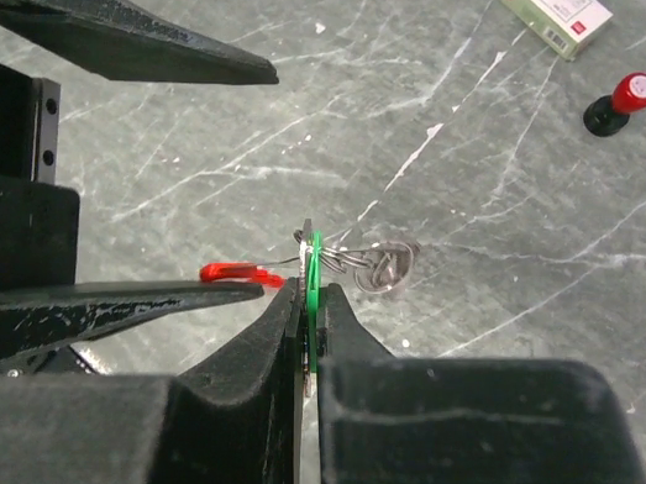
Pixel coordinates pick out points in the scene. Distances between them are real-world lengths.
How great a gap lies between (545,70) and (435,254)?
0.812 feet

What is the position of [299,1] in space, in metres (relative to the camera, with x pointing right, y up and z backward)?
(-0.027, 0.280, -0.557)

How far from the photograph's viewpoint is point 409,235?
50.2 cm

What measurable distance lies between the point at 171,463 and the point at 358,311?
0.461m

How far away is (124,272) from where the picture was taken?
506 mm

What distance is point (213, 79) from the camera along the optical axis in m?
0.179

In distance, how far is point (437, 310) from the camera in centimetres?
48.7

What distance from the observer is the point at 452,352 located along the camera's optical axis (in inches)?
18.87

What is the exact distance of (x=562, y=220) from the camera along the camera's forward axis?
1.639ft

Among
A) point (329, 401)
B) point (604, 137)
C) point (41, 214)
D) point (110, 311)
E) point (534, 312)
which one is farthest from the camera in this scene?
point (604, 137)

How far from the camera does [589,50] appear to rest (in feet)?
1.752

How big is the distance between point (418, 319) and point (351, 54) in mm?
301

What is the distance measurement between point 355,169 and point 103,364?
1.062 ft

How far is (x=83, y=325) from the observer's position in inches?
5.64

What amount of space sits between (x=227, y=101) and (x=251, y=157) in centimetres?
7.1

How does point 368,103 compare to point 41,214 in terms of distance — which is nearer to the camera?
point 41,214

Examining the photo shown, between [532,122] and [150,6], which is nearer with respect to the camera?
[532,122]

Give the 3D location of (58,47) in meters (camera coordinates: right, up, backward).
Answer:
(-0.088, 0.065, -0.161)

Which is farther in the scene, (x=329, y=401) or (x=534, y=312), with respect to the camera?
(x=534, y=312)

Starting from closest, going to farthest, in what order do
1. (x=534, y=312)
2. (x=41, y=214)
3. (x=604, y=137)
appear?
(x=41, y=214)
(x=534, y=312)
(x=604, y=137)

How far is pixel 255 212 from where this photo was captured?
512 mm

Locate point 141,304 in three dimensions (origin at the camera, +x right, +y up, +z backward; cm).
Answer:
(-5.7, -1.9, -15.4)

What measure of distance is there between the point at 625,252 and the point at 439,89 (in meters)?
0.261
